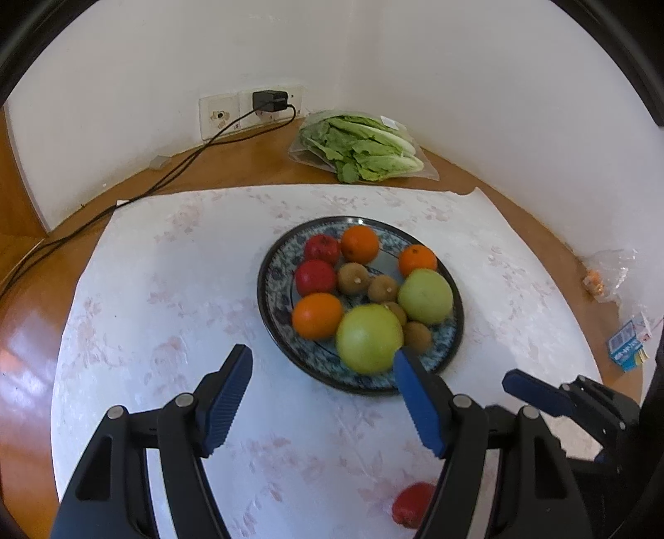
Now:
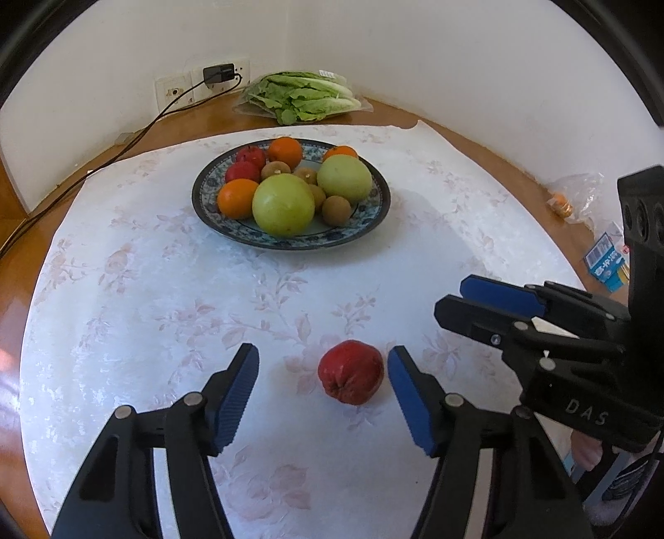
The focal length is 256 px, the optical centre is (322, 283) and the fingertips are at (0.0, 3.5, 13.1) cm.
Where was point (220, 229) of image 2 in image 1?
[295, 354]
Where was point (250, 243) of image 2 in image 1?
[330, 381]
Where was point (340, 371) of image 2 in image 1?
[413, 511]
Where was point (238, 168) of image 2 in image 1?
[314, 272]
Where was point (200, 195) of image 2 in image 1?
[266, 296]
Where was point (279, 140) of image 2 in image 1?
[354, 227]
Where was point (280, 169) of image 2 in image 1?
[360, 278]
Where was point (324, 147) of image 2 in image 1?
[396, 234]
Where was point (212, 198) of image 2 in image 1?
[279, 299]
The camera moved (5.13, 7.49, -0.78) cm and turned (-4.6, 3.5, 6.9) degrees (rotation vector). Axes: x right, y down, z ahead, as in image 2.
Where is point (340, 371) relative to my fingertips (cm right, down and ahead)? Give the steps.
In image 1: (413, 511)
Lens distortion: too large to triangulate
Depth ≈ 11.2 cm
Right of the camera ≈ 0.8 cm
Down from the camera ≈ 4.0 cm
Offset = (right, down, depth) − fingertips = (0.8, 4.0, 11.2) − (0.0, 3.5, 13.1) = (0.8, 0.5, -1.9) cm
Would the fingertips close on that exact spot? yes
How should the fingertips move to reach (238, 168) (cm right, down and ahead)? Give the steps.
In image 1: (314, 272)
Lens distortion: too large to triangulate
Depth ≈ 19.1 cm
Right of the camera ≈ -7.1 cm
Down from the camera ≈ -9.6 cm
Offset = (right, down, depth) − fingertips = (-7.1, -9.6, 19.1) − (0.0, 3.5, 13.1) = (-7.1, -13.1, 6.0) cm
Would the fingertips close on that exact spot? no
